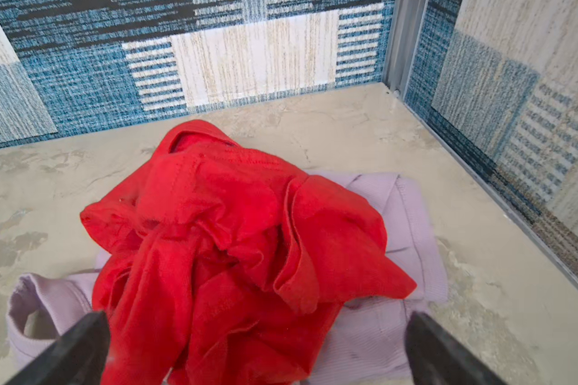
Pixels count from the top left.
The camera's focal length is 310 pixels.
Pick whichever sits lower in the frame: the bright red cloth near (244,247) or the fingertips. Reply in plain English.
The fingertips are lower in the frame.
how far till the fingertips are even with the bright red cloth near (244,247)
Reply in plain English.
Ignoring sideways offset, the bright red cloth near (244,247) is ahead of the fingertips along the approach axis by 0.085 meters.
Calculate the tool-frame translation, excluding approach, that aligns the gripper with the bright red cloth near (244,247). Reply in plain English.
Aligning the claw with the bright red cloth near (244,247) in gripper coordinates takes 0.005 meters left and 0.044 meters down.
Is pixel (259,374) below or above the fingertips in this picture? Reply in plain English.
Pixel (259,374) appears below the fingertips in the picture.
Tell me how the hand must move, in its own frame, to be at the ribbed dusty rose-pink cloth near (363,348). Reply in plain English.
The fingertips will meet the ribbed dusty rose-pink cloth near (363,348) after a gripper-frame move of 0.076 meters right, 0.119 meters down and 0.073 meters forward.
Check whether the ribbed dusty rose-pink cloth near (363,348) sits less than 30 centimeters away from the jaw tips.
Yes.
